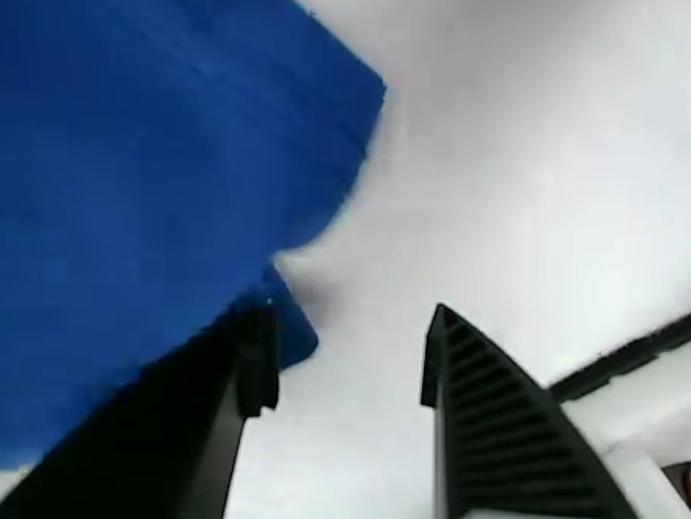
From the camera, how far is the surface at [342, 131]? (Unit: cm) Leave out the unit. 13
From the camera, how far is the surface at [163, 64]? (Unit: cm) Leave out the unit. 11
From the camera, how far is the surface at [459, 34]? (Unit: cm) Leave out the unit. 12
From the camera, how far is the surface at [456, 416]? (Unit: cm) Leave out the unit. 10
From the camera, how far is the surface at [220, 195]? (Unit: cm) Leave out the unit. 13
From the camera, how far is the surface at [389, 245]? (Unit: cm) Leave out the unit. 15
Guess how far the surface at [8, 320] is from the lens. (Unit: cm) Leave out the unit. 13
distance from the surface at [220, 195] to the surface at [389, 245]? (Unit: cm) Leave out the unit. 4
